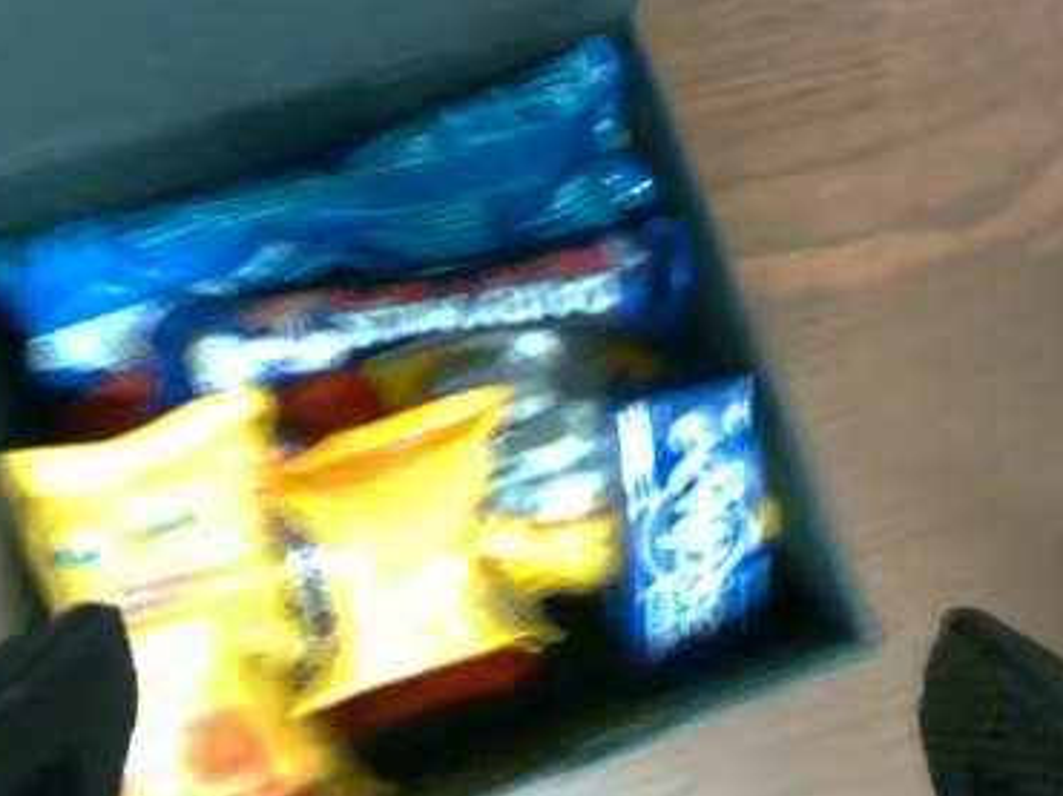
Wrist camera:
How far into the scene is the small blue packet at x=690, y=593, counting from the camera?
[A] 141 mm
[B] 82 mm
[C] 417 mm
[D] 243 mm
D
